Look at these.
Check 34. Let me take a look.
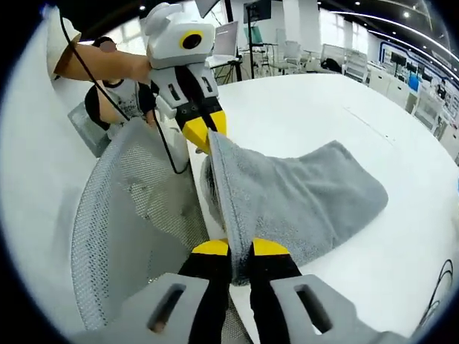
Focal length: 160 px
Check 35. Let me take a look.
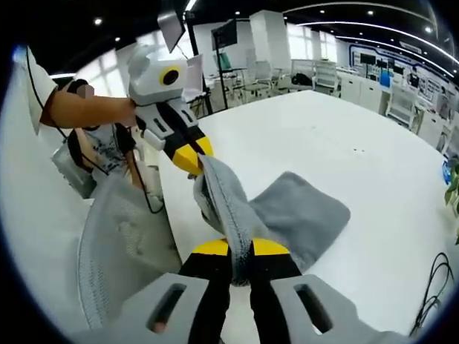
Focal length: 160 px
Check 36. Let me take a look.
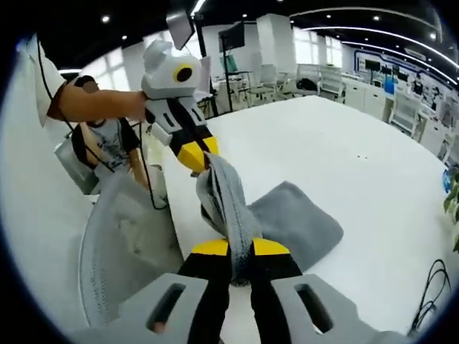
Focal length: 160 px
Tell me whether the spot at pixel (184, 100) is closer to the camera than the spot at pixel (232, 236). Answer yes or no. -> no
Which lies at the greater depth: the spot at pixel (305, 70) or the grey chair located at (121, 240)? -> the spot at pixel (305, 70)
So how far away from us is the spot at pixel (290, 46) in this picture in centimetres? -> about 325.1 cm
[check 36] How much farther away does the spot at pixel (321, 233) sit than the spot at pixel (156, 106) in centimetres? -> about 7.7 cm
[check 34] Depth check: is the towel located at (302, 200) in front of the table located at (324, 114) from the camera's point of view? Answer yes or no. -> yes
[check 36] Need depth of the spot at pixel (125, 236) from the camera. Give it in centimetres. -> about 23.0 cm
